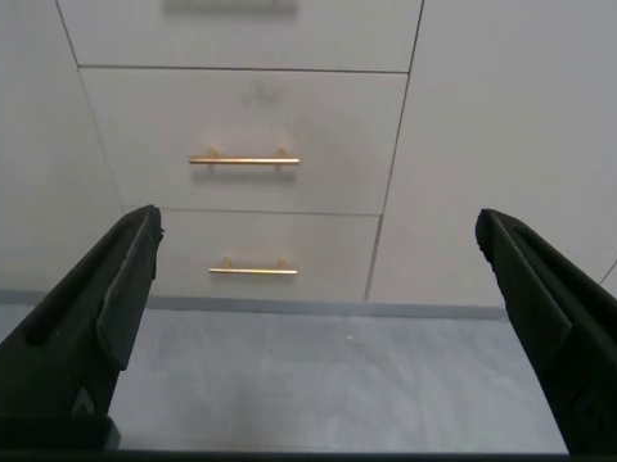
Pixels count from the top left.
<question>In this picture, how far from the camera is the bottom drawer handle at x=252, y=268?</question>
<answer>About 749 millimeters.</answer>
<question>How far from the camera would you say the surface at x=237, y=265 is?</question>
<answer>I'd estimate 744 millimeters.</answer>
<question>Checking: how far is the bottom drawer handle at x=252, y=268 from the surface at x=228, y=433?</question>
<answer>Looks like 278 millimeters.</answer>
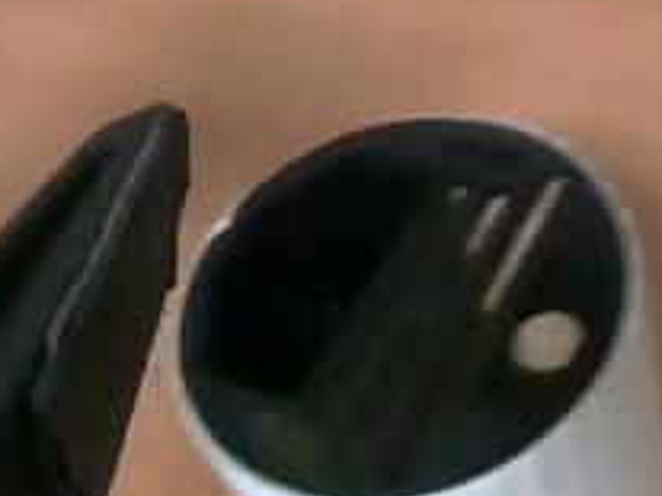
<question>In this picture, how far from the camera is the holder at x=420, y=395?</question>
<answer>About 300 millimeters.</answer>
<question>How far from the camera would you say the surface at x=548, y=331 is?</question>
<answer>I'd estimate 312 millimeters.</answer>
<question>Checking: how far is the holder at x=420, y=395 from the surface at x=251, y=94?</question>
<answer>Looks like 443 millimeters.</answer>
